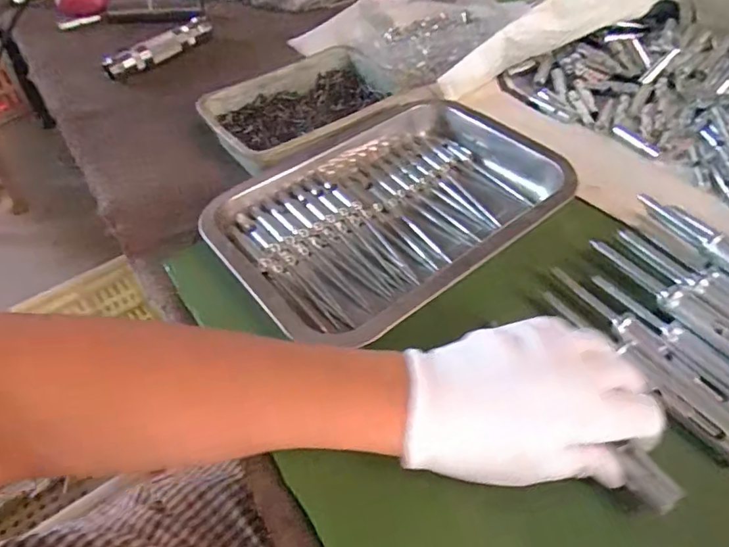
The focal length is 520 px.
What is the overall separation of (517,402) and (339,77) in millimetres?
416

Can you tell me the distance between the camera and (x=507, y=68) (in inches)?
21.41

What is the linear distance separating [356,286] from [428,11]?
0.407 meters

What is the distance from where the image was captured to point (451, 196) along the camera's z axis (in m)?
0.445

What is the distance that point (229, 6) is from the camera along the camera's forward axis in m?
0.741

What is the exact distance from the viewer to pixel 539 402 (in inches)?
9.54

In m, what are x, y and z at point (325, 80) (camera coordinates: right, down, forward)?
(-0.041, -0.204, 0.552)

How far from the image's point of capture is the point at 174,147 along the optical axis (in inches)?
20.56

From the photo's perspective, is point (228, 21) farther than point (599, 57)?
Yes

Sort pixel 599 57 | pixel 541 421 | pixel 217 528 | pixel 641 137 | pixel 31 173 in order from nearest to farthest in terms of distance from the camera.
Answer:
1. pixel 541 421
2. pixel 217 528
3. pixel 641 137
4. pixel 599 57
5. pixel 31 173

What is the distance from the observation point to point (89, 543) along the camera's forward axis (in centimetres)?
38.2

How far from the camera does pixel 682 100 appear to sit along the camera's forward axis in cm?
48.7

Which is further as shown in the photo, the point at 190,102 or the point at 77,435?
the point at 190,102

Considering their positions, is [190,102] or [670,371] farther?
[190,102]

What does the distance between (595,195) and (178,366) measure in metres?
0.350

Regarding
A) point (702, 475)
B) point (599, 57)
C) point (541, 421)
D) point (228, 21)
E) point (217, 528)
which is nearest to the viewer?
point (541, 421)

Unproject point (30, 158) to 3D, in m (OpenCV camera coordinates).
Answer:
(-0.881, -0.304, 1.426)

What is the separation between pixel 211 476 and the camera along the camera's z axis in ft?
1.427

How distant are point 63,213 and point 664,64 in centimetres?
135.2

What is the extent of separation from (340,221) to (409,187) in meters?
0.073

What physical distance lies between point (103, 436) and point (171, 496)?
7.85 inches

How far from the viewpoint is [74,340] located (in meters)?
0.257

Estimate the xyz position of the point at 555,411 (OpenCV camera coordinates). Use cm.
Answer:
(9.0, 6.5, 24.0)
